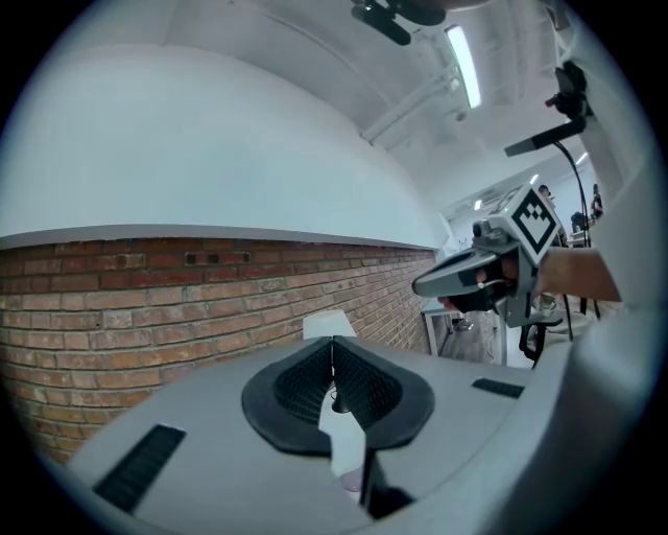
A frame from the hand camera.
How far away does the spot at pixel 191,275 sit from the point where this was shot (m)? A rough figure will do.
Around 0.39 metres.
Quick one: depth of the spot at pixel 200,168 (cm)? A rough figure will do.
Around 36 centimetres.
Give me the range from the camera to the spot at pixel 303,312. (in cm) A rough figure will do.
Around 63 centimetres.
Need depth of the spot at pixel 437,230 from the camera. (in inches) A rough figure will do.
Around 104 inches.
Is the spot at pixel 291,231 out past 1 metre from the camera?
No.
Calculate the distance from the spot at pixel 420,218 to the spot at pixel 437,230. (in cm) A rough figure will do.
Around 97 centimetres.
